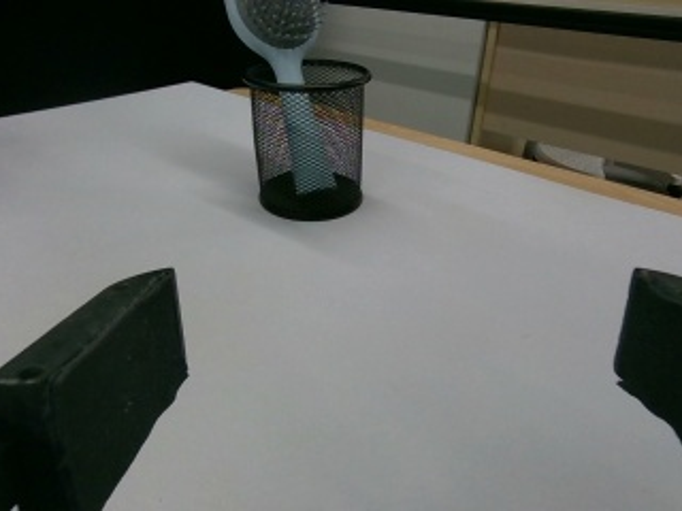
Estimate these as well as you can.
in the picture how much farther away point (555, 139) is than the cup at (312, 137)
[cm] Just the number.
Answer:
108.4
Let me know the depth of the brush at (275, 24). [cm] Just the number.
Answer:
32.2
how far away is point (418, 199) from the camera in this shot
[cm] Just the number.
Answer:
38.3
What's the distance to point (173, 73) from the camera position in cm? Just the number.
Answer:
110.2
Please tell me the depth of point (467, 118) as seen from the camera. [cm] Just the number.
Answer:
150.4
Using depth, how far is the cup at (312, 137) from the brush at (275, 24) in cm? Just the number.
Answer:
8.5
How far away from the viewer does point (663, 252) sit in cm? Just the number.
Answer:
31.7
